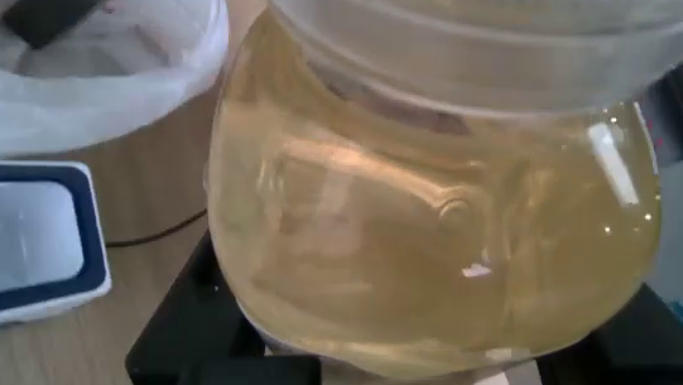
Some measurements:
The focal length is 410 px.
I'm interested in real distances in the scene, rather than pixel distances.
Query: distance the spot at pixel (x=85, y=30) and the spot at pixel (x=90, y=375)
Roughly is fine.
Result: 11 in
Query: What's the depth of the spot at pixel (x=38, y=202) in this frame? Roughly is fine.
Result: 11 in
Query: What's the depth to the spot at pixel (x=90, y=375)? Roughly is fine.
Result: 13 in
Query: Tell me which of the spot at pixel (x=9, y=359) and the spot at pixel (x=213, y=22) sits nearer to the lens.
Result: the spot at pixel (x=9, y=359)
Query: Quick one: the spot at pixel (x=85, y=30) nearer the lens than the spot at pixel (x=71, y=236)? Yes or no?
Result: no
